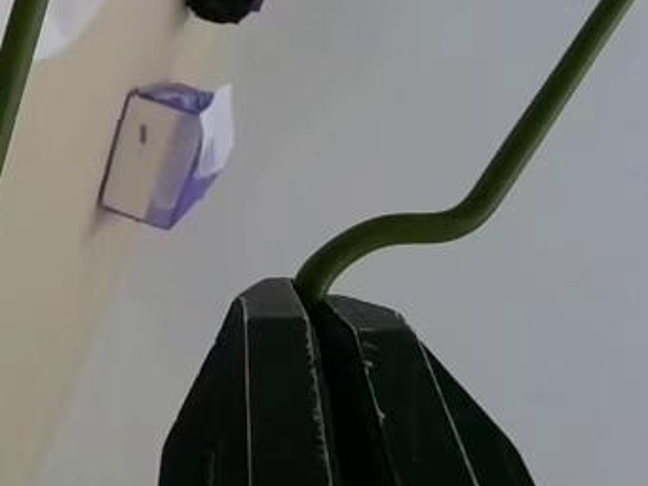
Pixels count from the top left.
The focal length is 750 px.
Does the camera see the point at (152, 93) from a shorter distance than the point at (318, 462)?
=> No.
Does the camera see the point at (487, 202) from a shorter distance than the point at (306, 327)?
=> No.
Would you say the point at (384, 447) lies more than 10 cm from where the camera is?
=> No.
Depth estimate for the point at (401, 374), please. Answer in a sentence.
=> That's 7.0 cm.
